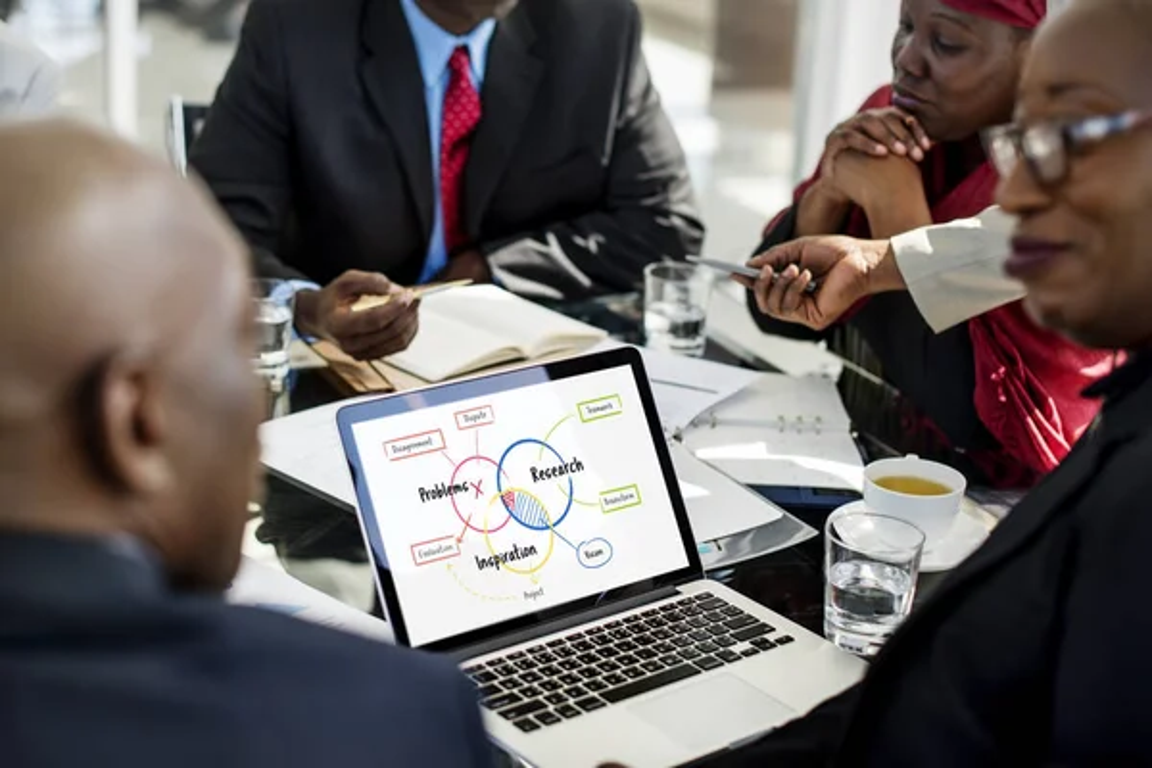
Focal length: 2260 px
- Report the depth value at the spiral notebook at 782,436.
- 254 centimeters or so.
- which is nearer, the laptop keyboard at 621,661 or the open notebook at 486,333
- That would be the laptop keyboard.
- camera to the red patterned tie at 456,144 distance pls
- Roughly 313 centimeters from the viewpoint.
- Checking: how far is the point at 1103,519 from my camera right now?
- The point at 1103,519 sits about 179 centimeters away.
